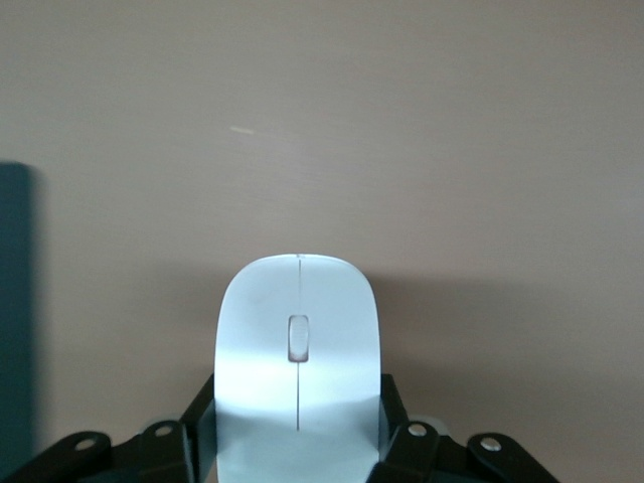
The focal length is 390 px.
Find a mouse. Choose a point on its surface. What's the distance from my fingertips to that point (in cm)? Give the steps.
Where the fingertips would meet: at (300, 393), depth ≈ 16.4 cm
Mouse: at (298, 342), depth ≈ 13.7 cm
Ahead = object depth − fingertip depth = 13.7 − 16.4 = -2.7 cm
Right of the fingertips ≈ 0.1 cm
Down from the fingertips ≈ -2.8 cm
Distance = √(ahead² + right² + down²) = √((-2.7)² + 0.1² + (-2.8)²) = 3.9 cm
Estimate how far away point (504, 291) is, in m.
0.219
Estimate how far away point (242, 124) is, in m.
0.213
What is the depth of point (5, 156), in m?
0.214
